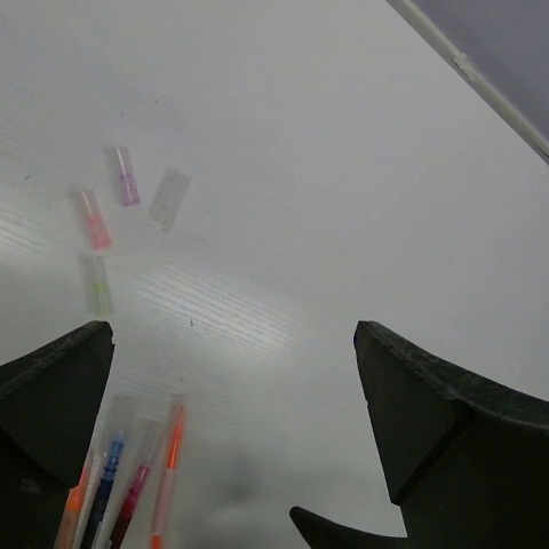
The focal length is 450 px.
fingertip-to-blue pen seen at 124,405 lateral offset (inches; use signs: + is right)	-3
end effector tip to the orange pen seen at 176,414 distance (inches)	8
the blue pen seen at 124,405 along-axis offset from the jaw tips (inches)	2
